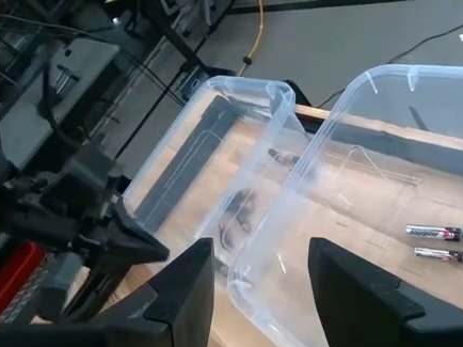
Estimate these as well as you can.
Relative to the gripper, the black-and-copper Duracell battery at pixel (x=448, y=234) is on the right.
Looking down the gripper's axis, the fingertips are behind the black-and-copper Duracell battery at pixel (x=448, y=234) by 22 centimetres.
